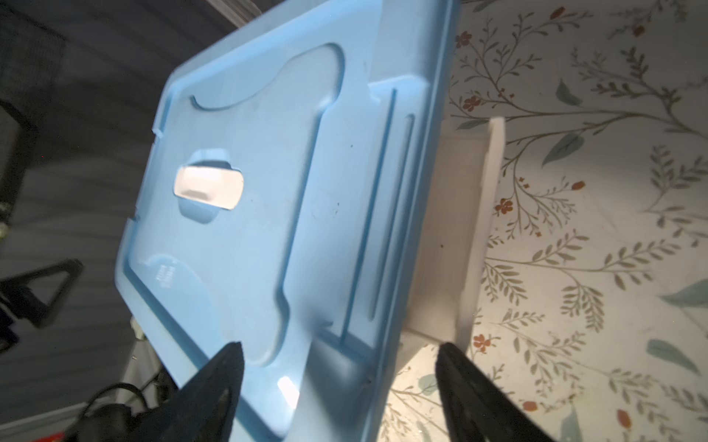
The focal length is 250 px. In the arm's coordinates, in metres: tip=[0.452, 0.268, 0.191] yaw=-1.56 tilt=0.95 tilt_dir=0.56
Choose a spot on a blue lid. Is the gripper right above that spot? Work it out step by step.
Blue lid: at (306, 105)
Spot straight below the gripper: (338, 356)
Gap right in the image ≈ -0.016 m
Gap up in the image ≈ 0.110 m
Image right, in the arm's axes = (cos(yaw), sin(yaw)) = (cos(-1.56), sin(-1.56)) = (0.011, -1.000)
Image up, in the arm's axes = (-sin(yaw), cos(yaw)) = (1.000, 0.011)
Move = gap right * image right + gap up * image up = -0.016 * (0.011, -1.000) + 0.110 * (1.000, 0.011) = (0.110, 0.017) m
New position = tip + move = (0.452, 0.268) + (0.110, 0.017) = (0.562, 0.285) m
Length of the move = sqrt(0.110^2 + 0.017^2) = 0.111 m
Lined up (within 0.02 m)? 0.111 >= 0.02, so no
